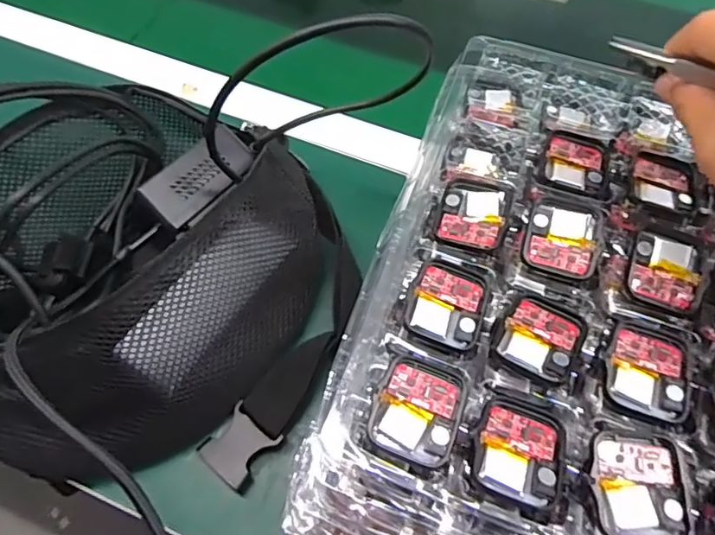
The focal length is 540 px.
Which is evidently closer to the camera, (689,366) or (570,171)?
(689,366)

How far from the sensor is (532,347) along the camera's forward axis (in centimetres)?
25.8

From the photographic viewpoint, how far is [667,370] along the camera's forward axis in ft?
0.832

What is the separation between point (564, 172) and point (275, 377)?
0.223m

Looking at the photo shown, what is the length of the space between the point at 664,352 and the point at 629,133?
0.483 feet

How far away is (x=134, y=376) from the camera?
29.2 cm

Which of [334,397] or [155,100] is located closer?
[334,397]

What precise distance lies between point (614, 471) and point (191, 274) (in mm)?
226

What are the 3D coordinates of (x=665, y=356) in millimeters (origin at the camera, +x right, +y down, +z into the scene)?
(146, 42, 256)

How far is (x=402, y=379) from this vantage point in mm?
244

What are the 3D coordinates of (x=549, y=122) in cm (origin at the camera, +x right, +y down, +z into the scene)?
(12.5, -9.5, 34.3)

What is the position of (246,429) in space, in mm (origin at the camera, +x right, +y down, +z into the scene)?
(-70, 102, 348)

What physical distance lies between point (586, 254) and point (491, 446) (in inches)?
4.36

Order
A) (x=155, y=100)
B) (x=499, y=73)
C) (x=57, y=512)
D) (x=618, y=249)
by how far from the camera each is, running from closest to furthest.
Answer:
(x=618, y=249) → (x=499, y=73) → (x=155, y=100) → (x=57, y=512)

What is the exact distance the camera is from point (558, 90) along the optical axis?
0.342 m

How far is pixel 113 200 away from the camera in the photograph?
0.406 meters

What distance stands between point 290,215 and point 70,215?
16.8cm

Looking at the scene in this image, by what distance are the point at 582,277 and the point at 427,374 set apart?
3.87 inches

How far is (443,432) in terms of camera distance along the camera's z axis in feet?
0.767

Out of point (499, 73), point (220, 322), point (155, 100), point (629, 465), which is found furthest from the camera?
point (155, 100)

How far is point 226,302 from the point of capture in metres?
0.321

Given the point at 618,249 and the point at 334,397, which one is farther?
the point at 618,249

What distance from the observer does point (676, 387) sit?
24.9 cm
